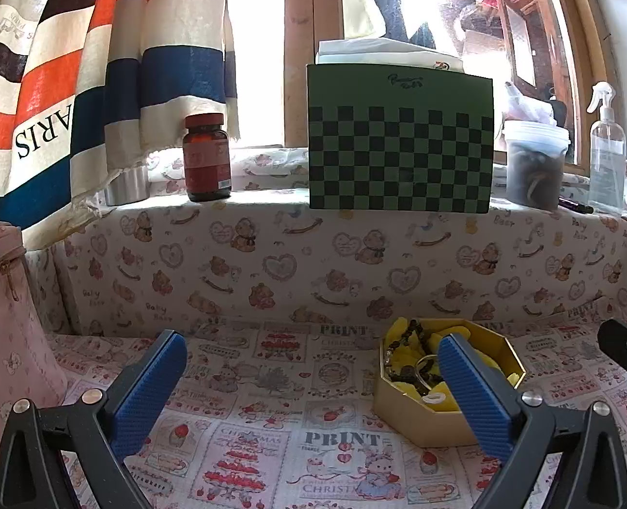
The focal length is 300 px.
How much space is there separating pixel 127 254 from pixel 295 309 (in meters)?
0.229

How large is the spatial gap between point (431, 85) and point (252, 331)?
30.6 cm

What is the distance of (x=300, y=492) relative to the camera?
0.137m

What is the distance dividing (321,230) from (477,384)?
0.238m

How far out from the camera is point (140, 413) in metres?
0.065

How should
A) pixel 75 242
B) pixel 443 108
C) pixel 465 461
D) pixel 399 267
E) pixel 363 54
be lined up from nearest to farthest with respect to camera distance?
pixel 465 461
pixel 443 108
pixel 363 54
pixel 399 267
pixel 75 242

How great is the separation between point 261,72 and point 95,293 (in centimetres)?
44.9

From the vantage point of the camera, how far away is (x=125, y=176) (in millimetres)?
345

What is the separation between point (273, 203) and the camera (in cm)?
29.5

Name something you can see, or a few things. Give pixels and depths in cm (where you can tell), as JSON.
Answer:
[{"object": "striped curtain", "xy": [84, 50]}, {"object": "gold octagonal box", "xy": [414, 425], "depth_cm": 17.2}, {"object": "brown pill bottle", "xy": [208, 156], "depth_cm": 30.8}, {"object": "green checkered box", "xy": [399, 146], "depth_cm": 23.8}]

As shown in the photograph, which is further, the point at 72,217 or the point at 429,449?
the point at 72,217

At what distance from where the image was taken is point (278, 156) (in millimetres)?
395

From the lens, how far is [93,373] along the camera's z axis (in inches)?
9.10

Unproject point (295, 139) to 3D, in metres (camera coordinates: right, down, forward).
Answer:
(-0.027, -0.170, 0.418)

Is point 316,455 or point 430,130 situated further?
point 430,130

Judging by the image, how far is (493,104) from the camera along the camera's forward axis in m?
0.213

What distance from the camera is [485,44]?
786 millimetres

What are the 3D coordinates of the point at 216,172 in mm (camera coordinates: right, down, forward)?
(-110, -93, 317)
